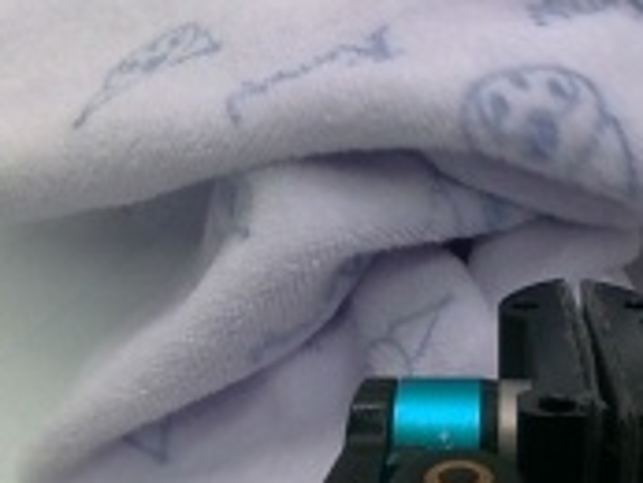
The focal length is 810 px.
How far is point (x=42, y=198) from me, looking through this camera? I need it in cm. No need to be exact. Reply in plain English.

About 14 cm.

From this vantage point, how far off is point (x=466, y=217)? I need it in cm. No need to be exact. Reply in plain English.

Around 14 cm.

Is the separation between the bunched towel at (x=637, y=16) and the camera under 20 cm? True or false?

true

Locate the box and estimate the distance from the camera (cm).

I don't see any box in this image.

